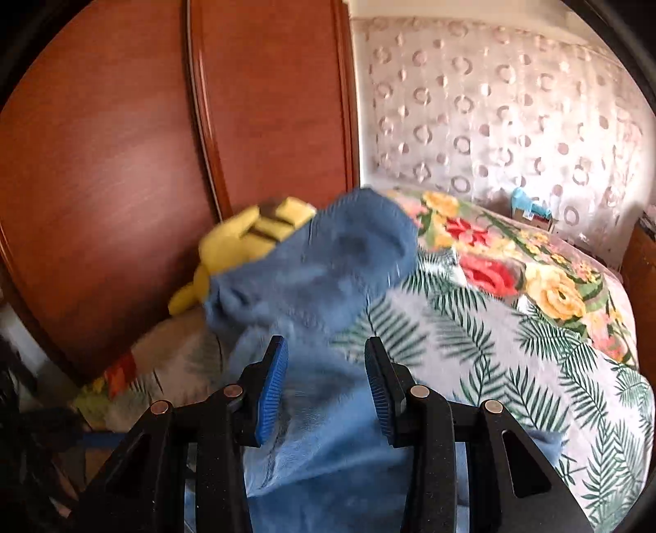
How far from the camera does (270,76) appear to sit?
60.0 centimetres

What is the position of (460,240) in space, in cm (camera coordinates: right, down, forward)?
(54.2, -16.7, 90.6)

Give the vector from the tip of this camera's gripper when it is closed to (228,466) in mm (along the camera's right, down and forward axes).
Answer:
(-25, 9, -82)

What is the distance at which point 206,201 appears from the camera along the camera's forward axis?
2.144ft

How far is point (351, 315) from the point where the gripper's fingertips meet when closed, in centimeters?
13.7

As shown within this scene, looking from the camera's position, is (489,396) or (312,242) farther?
(312,242)

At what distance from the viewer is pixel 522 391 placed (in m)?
0.188

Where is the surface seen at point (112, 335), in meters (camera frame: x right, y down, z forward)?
(-0.593, 0.147, 0.517)

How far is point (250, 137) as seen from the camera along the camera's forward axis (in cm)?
66.0

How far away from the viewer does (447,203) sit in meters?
1.114

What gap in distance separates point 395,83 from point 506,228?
1.351 m

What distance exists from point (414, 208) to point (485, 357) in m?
0.992

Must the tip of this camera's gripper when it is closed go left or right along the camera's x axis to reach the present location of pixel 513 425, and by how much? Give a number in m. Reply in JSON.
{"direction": "right", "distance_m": 0.058}

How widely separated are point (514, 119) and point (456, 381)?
1821 millimetres

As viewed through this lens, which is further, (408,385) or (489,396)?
(489,396)

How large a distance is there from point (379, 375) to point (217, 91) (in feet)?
2.504

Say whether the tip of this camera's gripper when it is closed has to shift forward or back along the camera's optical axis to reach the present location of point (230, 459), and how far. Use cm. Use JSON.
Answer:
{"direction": "back", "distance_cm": 7.9}

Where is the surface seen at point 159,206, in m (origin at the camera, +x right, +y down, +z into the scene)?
(-0.432, -0.197, 0.542)

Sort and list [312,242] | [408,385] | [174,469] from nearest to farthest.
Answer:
1. [174,469]
2. [408,385]
3. [312,242]

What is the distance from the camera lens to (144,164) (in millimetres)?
465

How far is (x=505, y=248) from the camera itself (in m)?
0.850

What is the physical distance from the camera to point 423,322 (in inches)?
10.25

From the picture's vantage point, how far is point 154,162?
484 mm

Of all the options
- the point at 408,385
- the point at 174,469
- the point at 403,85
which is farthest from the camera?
the point at 403,85

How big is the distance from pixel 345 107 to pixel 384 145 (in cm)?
104.0

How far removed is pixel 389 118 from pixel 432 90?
43.4 centimetres
